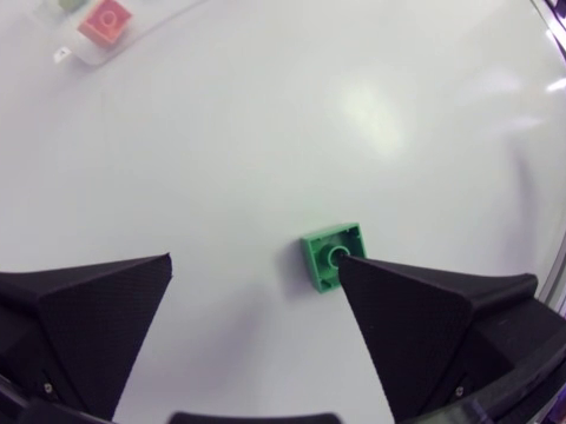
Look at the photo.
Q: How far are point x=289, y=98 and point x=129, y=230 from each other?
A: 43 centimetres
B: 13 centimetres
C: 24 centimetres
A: B
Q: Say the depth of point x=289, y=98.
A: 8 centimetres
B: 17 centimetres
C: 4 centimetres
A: B
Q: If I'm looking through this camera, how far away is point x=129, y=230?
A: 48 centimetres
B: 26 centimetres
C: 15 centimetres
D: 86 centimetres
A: C
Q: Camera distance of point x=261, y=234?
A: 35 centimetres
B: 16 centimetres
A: B
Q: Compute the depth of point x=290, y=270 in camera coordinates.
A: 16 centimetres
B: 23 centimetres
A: A
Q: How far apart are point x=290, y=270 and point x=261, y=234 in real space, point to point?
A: 3 centimetres
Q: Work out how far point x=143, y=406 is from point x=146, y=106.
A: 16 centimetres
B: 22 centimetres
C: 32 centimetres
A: B
